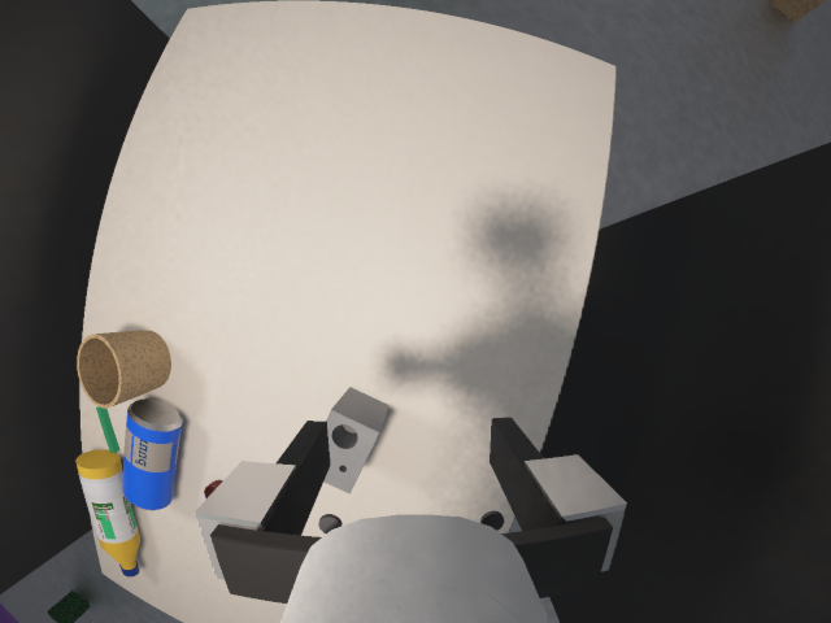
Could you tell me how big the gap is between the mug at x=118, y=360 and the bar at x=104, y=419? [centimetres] 6 cm.
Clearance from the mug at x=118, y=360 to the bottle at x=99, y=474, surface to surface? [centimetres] 11 cm.
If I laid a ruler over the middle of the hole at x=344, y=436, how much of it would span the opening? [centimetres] 2 cm.
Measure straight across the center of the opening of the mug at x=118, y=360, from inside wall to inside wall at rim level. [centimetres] 7 cm.
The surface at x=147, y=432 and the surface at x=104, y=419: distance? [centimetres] 14 cm.
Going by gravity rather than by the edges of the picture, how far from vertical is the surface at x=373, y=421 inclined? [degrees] 0°.
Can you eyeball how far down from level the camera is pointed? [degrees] 88°.
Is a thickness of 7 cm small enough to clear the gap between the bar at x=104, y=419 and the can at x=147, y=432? No.
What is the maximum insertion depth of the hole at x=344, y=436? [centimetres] 4 cm.
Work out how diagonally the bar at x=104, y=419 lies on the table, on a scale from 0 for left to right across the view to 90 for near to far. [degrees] 77°.
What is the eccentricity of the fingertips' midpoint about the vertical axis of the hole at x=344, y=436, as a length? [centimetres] 7 cm.
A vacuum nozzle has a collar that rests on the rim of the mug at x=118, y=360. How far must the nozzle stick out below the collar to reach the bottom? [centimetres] 8 cm.
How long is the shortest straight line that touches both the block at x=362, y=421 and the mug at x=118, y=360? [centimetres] 20 cm.
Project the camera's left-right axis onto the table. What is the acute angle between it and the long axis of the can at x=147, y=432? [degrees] 70°.
